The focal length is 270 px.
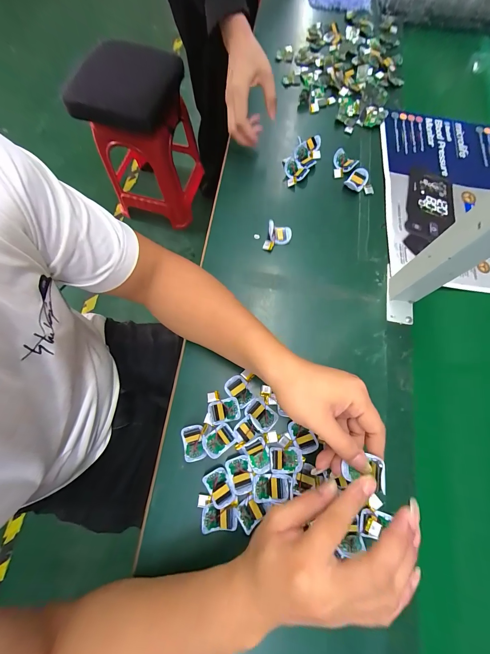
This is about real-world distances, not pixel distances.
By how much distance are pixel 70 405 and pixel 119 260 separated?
0.629 ft

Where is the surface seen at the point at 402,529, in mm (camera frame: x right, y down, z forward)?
(122, 157, 211)

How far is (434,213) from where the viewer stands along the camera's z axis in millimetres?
478

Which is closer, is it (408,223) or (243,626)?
(243,626)

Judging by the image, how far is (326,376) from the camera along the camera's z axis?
276 millimetres

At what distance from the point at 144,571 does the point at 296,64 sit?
3.038 feet

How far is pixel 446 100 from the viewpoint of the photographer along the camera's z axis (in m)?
0.764

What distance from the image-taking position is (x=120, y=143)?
96.3 centimetres

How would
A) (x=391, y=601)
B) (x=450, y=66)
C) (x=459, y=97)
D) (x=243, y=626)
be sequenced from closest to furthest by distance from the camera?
(x=391, y=601), (x=243, y=626), (x=450, y=66), (x=459, y=97)

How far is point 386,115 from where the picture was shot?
528mm

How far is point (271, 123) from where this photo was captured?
0.488 meters

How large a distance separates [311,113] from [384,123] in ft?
0.467

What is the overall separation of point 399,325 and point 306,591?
342 millimetres

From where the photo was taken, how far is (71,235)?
26.6 cm

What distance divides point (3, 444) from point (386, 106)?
0.784 metres

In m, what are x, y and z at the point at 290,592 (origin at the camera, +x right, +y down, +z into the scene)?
(0.035, 0.208, 0.213)

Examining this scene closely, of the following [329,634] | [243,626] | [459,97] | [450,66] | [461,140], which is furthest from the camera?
[459,97]

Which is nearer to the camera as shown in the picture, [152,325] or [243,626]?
[243,626]

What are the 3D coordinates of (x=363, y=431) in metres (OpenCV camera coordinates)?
(0.123, 0.108, 0.283)

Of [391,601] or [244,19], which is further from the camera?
[244,19]

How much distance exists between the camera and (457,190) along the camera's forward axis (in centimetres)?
50.0

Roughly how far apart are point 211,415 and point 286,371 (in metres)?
0.138

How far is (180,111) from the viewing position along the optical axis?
1.066 meters
